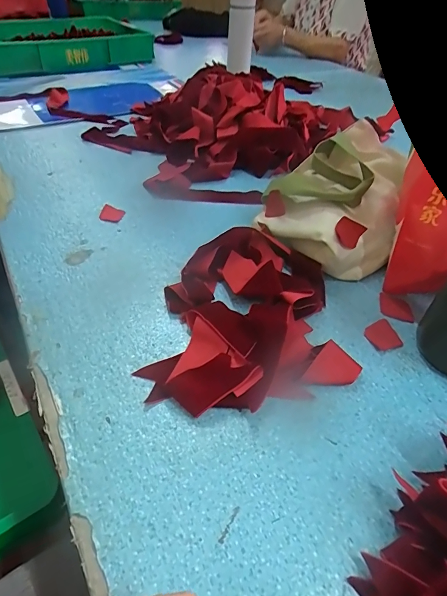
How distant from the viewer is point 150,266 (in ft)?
1.506

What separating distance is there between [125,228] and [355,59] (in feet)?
4.651

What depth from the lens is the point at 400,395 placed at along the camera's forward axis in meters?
0.344

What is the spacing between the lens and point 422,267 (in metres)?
0.399

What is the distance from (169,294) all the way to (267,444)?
195 mm

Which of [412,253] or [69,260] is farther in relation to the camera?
[69,260]

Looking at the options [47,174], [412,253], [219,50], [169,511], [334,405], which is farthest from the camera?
[219,50]

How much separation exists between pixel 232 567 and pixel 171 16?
2020 millimetres

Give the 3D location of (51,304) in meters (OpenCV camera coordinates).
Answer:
(-0.187, 0.007, 0.402)

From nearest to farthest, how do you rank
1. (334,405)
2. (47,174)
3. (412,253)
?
(334,405)
(412,253)
(47,174)

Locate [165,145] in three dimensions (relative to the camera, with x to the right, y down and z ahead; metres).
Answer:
(-0.109, -0.288, 0.699)

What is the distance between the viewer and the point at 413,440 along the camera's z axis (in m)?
0.312

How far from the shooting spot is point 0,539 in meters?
0.429

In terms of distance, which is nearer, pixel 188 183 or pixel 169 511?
pixel 169 511

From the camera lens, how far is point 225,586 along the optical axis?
0.234 meters

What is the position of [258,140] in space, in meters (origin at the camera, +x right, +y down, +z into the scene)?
(0.059, -0.271, 0.638)

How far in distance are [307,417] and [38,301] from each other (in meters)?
0.303

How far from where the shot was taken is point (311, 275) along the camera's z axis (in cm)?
43.7

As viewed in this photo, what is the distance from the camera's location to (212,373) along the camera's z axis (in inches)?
12.94

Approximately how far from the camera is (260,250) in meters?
0.463

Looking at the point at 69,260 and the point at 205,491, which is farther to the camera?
the point at 69,260

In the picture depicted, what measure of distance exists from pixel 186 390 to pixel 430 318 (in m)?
0.246

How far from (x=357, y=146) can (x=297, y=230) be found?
171mm
